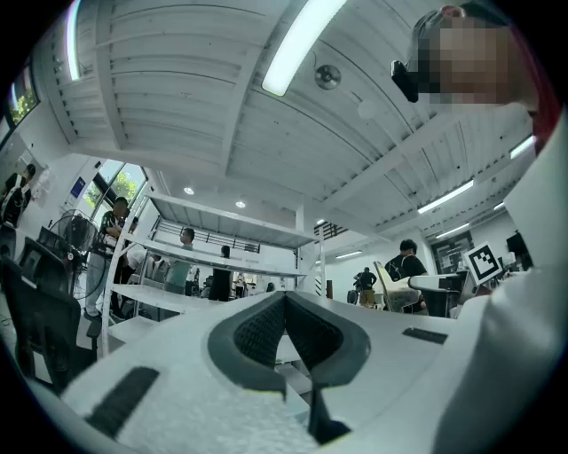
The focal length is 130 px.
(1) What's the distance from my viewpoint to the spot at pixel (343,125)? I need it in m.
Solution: 1.283 m
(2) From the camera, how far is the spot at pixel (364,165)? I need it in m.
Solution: 1.760 m
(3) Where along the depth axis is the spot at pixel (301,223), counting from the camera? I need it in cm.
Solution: 226.2 cm
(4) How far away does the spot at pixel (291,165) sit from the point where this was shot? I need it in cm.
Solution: 191.4 cm
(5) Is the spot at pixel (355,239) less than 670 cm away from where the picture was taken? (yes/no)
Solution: yes
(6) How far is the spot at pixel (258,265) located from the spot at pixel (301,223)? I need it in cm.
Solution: 129.4 cm
